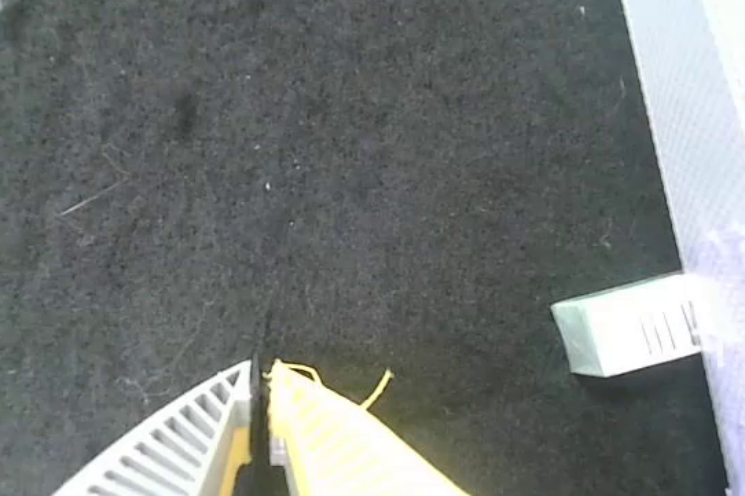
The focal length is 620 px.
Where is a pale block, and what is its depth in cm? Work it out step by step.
Position in the image: (628, 326)
Endpoints: (625, 286), (645, 367)
Size in the image = sqrt((645 - 625)**2 + (367 - 286)**2) = 83 px
Real size ~ 1.9 cm
Distance = focal length * real size / size in the image = 620 * 1.9 / 83 = 14.2 cm
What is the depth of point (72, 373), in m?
0.16
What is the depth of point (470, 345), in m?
0.15
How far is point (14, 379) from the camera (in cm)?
16.0
